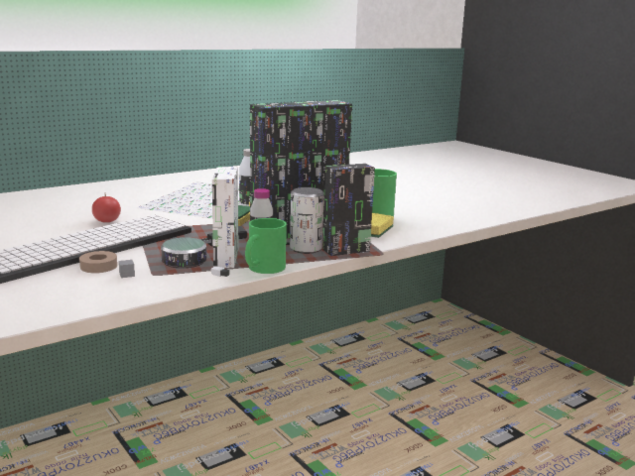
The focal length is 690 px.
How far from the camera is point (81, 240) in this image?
53.55 inches

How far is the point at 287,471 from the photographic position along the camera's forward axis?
5.807 feet

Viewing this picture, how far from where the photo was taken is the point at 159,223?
1476mm

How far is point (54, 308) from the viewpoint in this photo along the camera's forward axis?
109.3 cm

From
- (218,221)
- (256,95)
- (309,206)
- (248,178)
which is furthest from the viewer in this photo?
(256,95)

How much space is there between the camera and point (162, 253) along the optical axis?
50.53 inches

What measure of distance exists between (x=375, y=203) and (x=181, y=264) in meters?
0.51

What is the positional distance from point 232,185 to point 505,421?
1.23m

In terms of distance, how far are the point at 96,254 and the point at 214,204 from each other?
247 mm

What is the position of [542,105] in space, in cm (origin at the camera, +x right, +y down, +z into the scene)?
(76.3, -45.0, 232.7)

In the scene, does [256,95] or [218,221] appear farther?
[256,95]

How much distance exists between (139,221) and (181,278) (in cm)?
30.7

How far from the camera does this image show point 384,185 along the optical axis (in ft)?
5.14

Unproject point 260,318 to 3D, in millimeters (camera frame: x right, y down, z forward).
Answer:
(-195, 276, 2341)

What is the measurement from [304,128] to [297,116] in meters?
0.03

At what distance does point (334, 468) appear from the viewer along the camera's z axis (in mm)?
1788

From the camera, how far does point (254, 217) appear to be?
1353 mm

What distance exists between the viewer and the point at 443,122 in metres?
2.60

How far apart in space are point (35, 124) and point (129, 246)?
1.953ft

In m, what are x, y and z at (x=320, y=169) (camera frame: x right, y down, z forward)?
(0.007, -0.146, 1.451)

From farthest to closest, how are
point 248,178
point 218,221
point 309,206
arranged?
point 248,178
point 309,206
point 218,221

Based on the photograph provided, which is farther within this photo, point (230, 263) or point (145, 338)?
point (145, 338)

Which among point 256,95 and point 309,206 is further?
point 256,95
